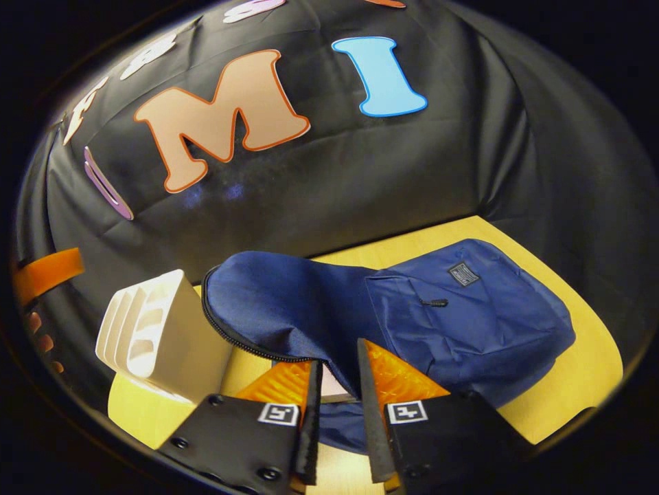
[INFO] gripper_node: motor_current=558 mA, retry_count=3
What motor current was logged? The logged motor current was 558 mA.
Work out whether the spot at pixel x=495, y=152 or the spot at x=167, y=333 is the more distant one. The spot at pixel x=495, y=152
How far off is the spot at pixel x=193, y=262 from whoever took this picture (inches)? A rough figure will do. ~22 inches
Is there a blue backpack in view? Yes, on the table.
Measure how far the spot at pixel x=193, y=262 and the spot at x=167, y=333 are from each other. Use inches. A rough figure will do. ~15 inches
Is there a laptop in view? No, there is no laptop in view.
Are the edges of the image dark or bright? The edges of the image are dark, especially in the corners.
